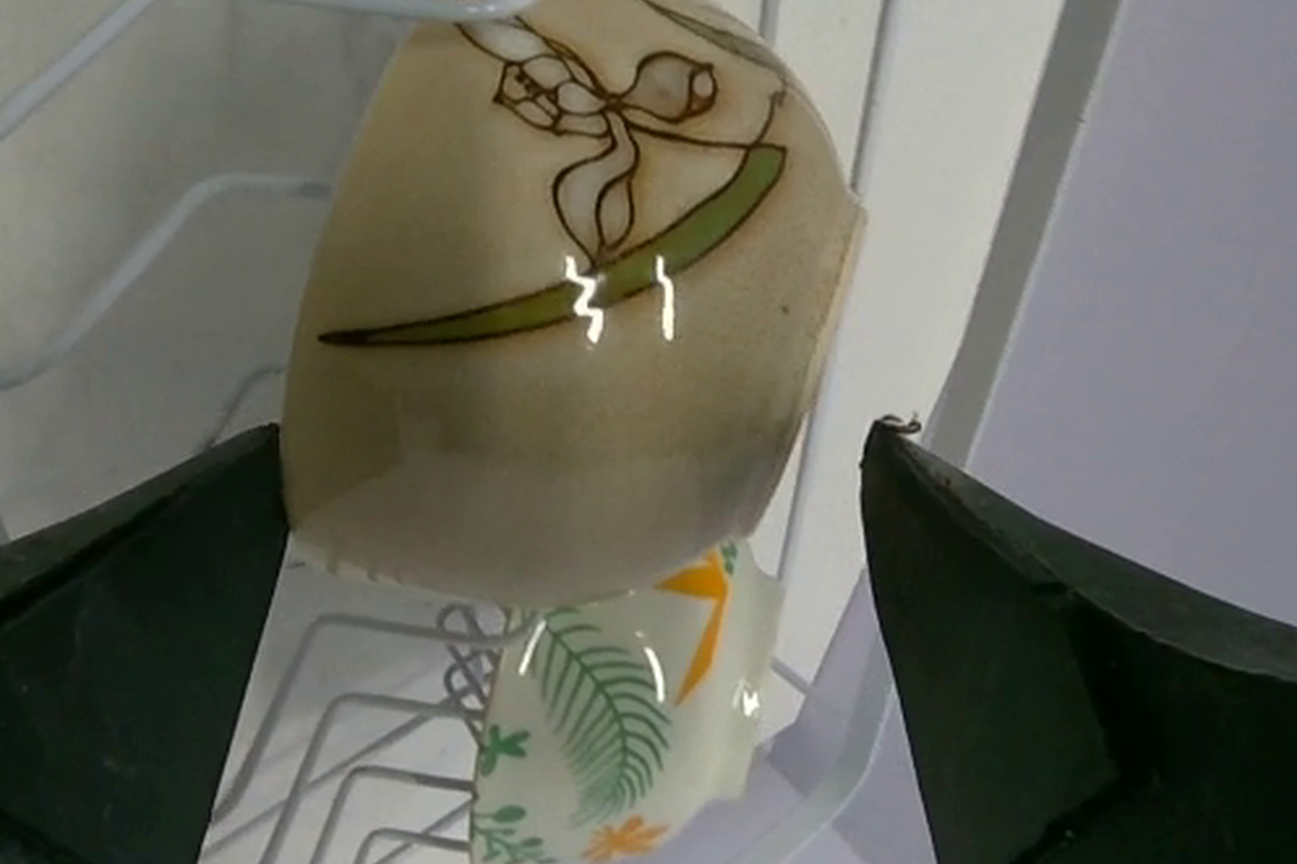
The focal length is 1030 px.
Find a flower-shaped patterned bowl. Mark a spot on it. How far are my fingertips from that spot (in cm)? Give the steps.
Where the fingertips would meet: pixel (570, 451), depth ≈ 14.9 cm
Flower-shaped patterned bowl: pixel (625, 706), depth ≈ 20.0 cm
Forward = object depth - fingertip depth = 20.0 - 14.9 = 5.1 cm
Right of the fingertips ≈ 0.9 cm
Down from the fingertips ≈ 5.6 cm
Total distance = sqrt(forward^2 + right^2 + down^2) = sqrt(5.1^2 + 0.9^2 + 5.6^2) = 7.6 cm
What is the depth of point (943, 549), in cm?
11.1
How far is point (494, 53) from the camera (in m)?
0.128
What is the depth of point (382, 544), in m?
0.135
